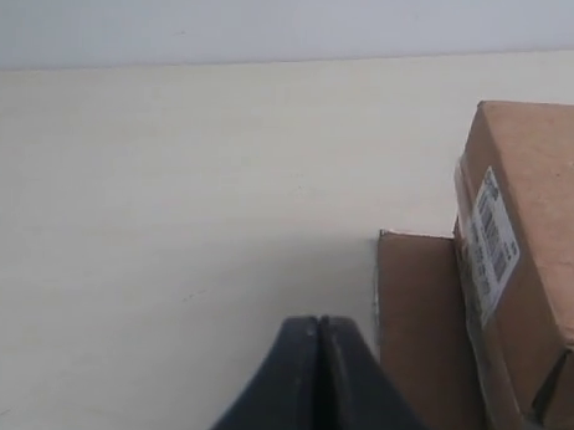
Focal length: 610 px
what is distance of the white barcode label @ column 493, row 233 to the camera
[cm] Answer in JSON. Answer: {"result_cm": 29.1}
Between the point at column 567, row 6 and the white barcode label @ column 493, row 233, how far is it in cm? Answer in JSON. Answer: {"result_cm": 48.8}
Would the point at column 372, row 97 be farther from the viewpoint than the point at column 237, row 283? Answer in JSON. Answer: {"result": true}
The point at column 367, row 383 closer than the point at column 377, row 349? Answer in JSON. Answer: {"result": true}
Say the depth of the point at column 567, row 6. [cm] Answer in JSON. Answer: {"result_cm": 66.1}
